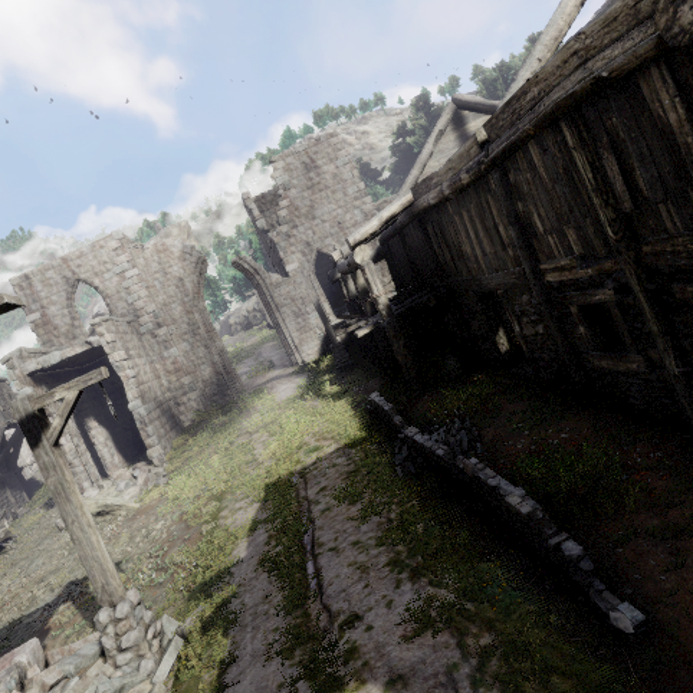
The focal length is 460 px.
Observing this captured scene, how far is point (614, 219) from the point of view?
6.82 m

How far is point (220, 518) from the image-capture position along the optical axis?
38.0ft

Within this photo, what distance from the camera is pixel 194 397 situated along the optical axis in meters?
23.5

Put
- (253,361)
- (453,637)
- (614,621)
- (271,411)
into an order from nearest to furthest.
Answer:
(614,621), (453,637), (271,411), (253,361)

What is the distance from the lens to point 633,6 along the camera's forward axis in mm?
5173

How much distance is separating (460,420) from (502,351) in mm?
2523

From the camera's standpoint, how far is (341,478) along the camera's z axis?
1073cm

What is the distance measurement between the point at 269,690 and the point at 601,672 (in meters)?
3.76

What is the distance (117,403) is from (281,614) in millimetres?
19070

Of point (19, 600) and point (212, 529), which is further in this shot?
point (19, 600)

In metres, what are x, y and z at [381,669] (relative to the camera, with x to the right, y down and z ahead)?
(0.37, 3.70, 5.65)

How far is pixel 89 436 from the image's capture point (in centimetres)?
2091

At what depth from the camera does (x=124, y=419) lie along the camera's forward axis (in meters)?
23.0

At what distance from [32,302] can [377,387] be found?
1837 centimetres

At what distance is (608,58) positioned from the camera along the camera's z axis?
5.69 metres

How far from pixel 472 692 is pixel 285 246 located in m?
22.1

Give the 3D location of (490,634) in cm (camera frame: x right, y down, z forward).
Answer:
(158, 318, 554)

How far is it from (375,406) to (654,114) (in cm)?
898

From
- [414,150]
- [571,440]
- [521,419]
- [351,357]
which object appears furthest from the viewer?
[414,150]

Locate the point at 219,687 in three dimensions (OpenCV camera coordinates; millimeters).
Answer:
(-1697, 4448, 6252)

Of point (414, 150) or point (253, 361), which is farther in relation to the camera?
point (414, 150)

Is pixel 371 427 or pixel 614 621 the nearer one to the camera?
pixel 614 621

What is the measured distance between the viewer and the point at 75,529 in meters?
7.10
